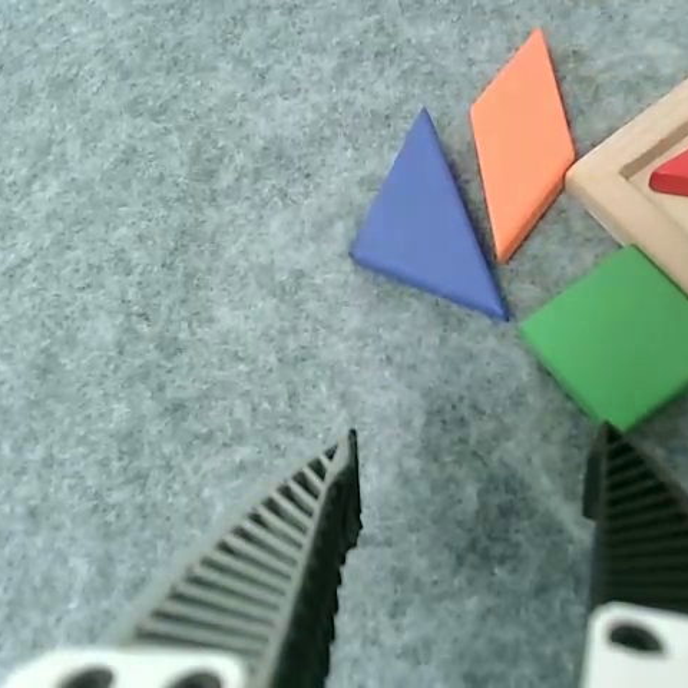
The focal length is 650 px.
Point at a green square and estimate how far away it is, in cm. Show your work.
Location: (624, 340)
Edge pixels: (564, 386), (684, 293)
Size in the image = √((684 − 564)² + (386 − 293)²) = 152 px
Real size ≈ 3.6 cm
Distance from the camera = focal length × real size ÷ size in the image = 650 × 3.6 ÷ 152 = 15.4 cm
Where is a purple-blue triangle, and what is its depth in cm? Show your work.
Location: (417, 237)
Edge pixels: (353, 259), (466, 213)
Size in the image = √((466 − 353)² + (259 − 213)²) = 122 px
Real size ≈ 3.3 cm
Distance from the camera = focal length × real size ÷ size in the image = 650 × 3.3 ÷ 122 = 17.6 cm
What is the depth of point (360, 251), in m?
0.176
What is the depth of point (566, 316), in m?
0.157
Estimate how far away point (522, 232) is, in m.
0.171
